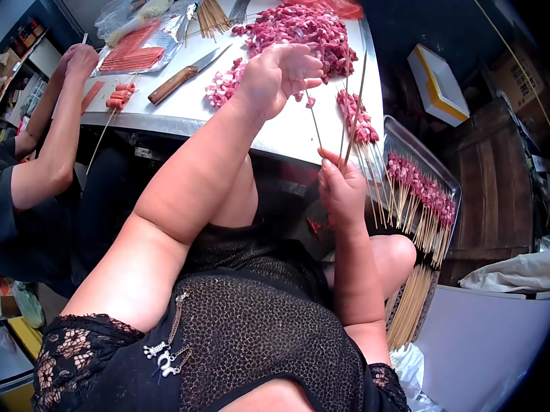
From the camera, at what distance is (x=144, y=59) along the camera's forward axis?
1.197ft

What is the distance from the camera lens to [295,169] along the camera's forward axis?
31.33 inches

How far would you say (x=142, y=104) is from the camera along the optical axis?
0.351 metres

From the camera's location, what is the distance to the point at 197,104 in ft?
1.185

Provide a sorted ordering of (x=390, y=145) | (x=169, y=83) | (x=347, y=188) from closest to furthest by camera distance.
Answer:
(x=347, y=188) < (x=169, y=83) < (x=390, y=145)

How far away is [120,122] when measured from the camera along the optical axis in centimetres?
34.4

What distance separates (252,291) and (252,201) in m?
0.163

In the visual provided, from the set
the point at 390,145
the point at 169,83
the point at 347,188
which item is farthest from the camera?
the point at 390,145

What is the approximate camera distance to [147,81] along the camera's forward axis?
0.363 metres

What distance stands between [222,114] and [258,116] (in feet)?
0.148

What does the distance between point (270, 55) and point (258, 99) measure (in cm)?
6.1

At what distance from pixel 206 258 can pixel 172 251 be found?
0.355 feet

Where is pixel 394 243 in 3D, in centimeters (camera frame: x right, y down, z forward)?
(25.2, 8.0, 38.9)

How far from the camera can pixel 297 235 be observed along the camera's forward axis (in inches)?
33.14

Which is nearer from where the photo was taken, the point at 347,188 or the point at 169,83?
the point at 347,188

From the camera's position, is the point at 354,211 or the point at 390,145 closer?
the point at 354,211

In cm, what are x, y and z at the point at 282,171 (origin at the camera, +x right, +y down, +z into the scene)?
(2.9, -12.8, 77.7)

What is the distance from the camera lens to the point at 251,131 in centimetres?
25.2

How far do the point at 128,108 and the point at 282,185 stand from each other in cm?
52.3

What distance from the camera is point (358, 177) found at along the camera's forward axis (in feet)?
0.990

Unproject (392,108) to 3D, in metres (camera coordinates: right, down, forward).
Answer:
(0.574, -0.456, 0.820)

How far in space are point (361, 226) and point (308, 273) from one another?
7.61 inches

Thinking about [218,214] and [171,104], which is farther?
[171,104]
